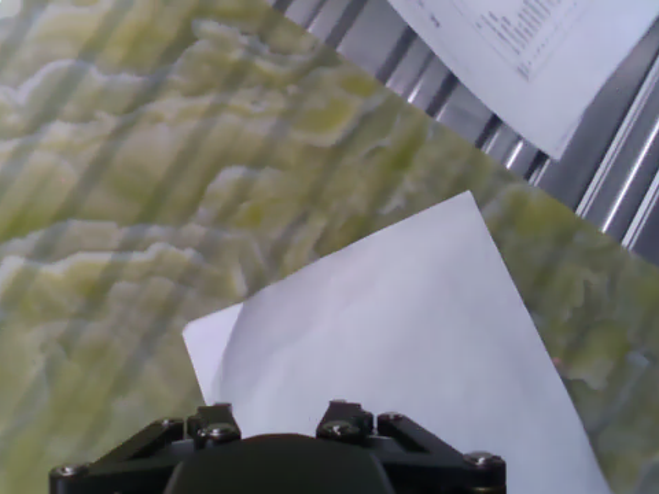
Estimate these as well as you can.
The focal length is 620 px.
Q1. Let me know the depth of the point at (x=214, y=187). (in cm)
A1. Approximately 37.2cm

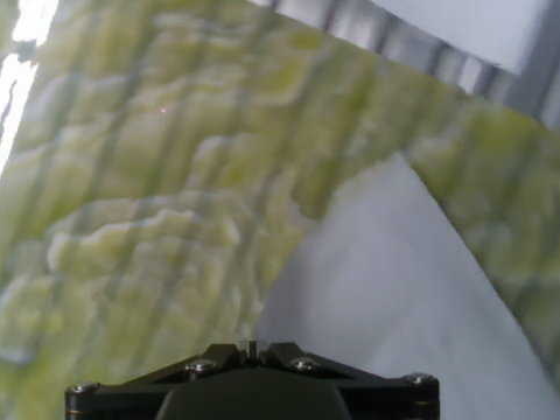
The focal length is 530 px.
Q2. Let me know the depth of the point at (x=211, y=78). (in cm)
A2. Approximately 37.2cm

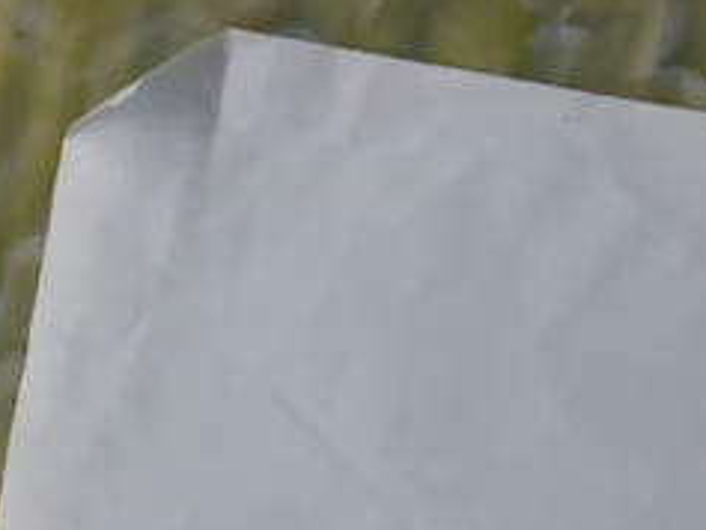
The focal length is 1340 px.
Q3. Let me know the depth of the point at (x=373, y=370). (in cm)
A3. Approximately 41.5cm

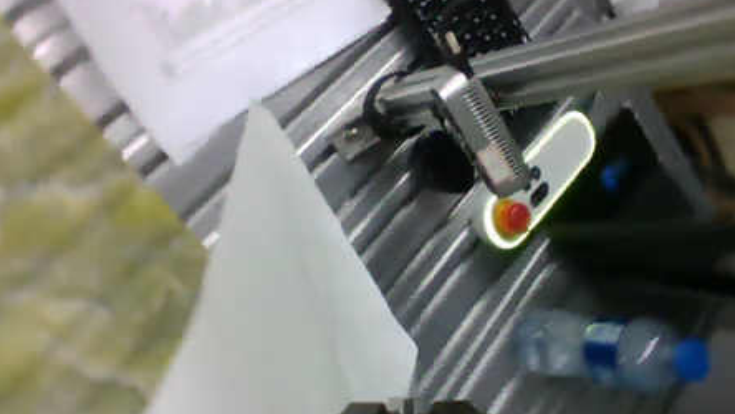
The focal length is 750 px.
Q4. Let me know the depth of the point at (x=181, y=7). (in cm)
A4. Approximately 53.6cm

